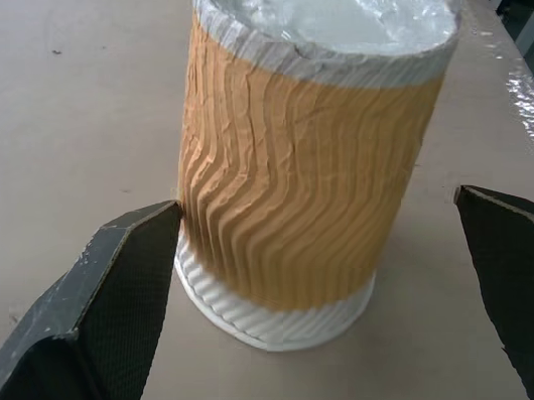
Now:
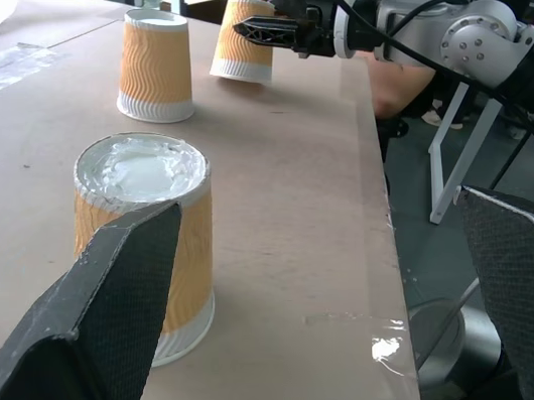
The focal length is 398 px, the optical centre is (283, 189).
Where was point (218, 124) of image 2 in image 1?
out of view
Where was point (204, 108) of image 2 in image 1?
out of view
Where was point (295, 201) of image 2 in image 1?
hidden
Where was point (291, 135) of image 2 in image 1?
hidden
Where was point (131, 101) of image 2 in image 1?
out of view
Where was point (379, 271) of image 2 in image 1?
out of view
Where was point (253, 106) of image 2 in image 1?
out of view
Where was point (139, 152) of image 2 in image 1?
out of view
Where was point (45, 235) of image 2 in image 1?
[105, 145]
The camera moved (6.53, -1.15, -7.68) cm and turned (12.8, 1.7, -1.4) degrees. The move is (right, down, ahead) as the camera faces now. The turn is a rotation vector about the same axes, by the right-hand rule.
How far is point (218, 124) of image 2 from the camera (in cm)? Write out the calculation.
Same point in image 1: out of view, so can't triangulate
Estimated depth ~ 38.8 cm
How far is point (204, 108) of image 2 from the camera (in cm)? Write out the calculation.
Same point in image 1: out of view, so can't triangulate
Estimated depth ~ 41.2 cm
